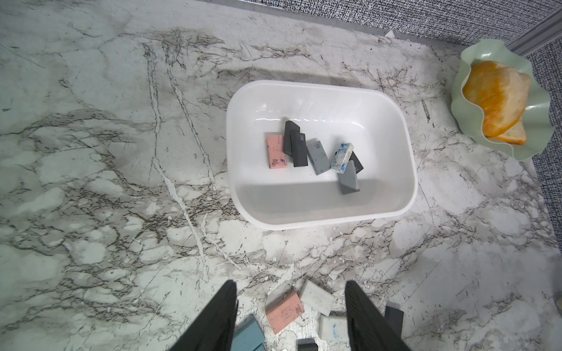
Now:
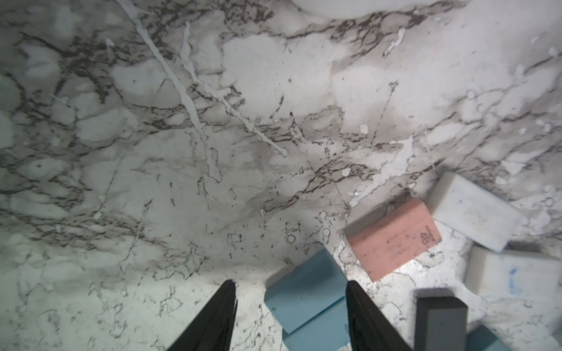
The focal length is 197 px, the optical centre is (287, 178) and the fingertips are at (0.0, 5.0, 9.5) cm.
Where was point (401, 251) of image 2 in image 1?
[287, 317]
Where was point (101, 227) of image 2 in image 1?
[136, 308]
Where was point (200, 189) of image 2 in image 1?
[197, 286]
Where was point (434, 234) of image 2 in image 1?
[301, 308]
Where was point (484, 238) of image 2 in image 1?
[321, 309]
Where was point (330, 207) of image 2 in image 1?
[258, 295]
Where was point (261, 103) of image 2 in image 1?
[232, 246]
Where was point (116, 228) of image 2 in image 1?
[144, 308]
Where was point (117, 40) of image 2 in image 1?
[173, 217]
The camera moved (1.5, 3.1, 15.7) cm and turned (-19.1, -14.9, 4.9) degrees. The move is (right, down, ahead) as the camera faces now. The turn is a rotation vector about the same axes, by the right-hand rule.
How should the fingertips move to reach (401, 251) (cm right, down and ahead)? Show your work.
Match in image 1: (287, 317)
Lens distortion: small
With the camera's turn undone = (287, 317) rotated by (19.1, 14.9, -4.9) degrees = (344, 235)
Parallax in x = 344 − 401 = -57 px
Pixels from centre = 344 − 287 = 57 px
Depth = (focal length × move right − pixels from centre × move ahead) ÷ parallax = (197 × 1.5 − 57 × 15.7) ÷ (-57) = (295.5 − 894.9) ÷ (-57) = -599.4 ÷ (-57) = 10.5 cm
Right of the camera ≈ 6.1 cm
Down from the camera ≈ 3.6 cm
From the fingertips = (right, down, depth) − fingertips = (6.1, 3.6, 10.5) − (0.0, 5.0, 9.5) = (6.1, -1.4, 1.0) cm
If I closed now, would that point be between the fingertips? no
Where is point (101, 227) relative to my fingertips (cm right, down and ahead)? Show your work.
Match in image 1: (136, 308)
Lens distortion: small
With the camera's turn undone = (136, 308) rotated by (19.1, 14.9, -4.9) degrees = (225, 225)
Parallax in x = 225 − 101 = 124 px
Pixels from centre = 225 − 287 = -62 px
Depth = (focal length × move right − pixels from centre × move ahead) ÷ parallax = (197 × 1.5 − (-62) × 15.7) ÷ 124 = (295.5 − (-973.4)) ÷ 124 = 1268.9 ÷ 124 = 10.2 cm
Right of the camera ≈ -9.7 cm
Down from the camera ≈ 2.4 cm
From the fingertips = (right, down, depth) − fingertips = (-9.7, 2.4, 10.2) − (0.0, 5.0, 9.5) = (-9.7, -2.6, 0.7) cm
If I closed now, would that point be between the fingertips? no
